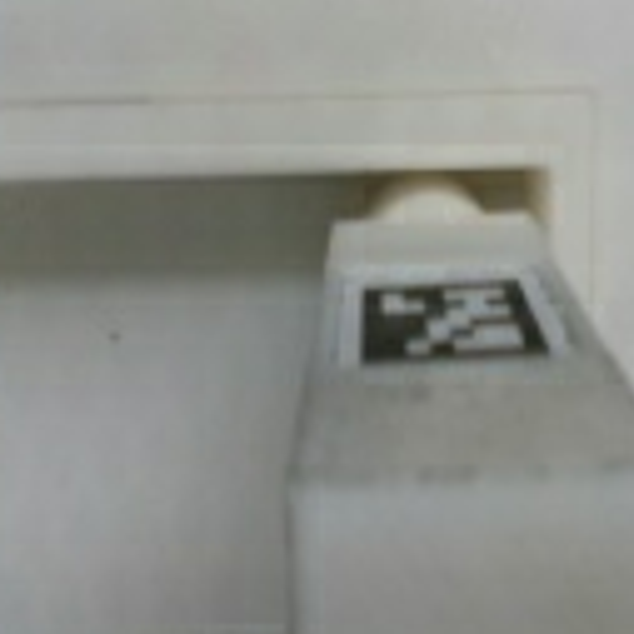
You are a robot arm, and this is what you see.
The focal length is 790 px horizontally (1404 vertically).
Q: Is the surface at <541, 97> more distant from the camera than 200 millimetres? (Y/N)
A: N
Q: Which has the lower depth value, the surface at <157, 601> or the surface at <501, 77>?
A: surface at <501, 77>
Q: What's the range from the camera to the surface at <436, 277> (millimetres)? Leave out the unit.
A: 88
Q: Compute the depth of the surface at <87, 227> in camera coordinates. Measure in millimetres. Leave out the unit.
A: 150
